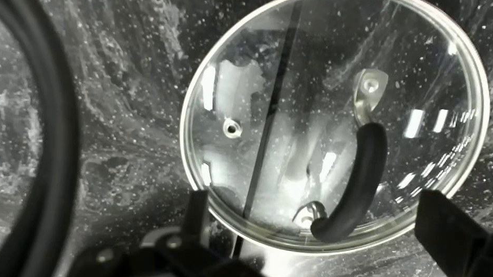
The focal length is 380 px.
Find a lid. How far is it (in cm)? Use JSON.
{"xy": [347, 56], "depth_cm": 20.3}
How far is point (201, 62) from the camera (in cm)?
20.6
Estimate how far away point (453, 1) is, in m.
0.19
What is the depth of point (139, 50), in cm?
20.3
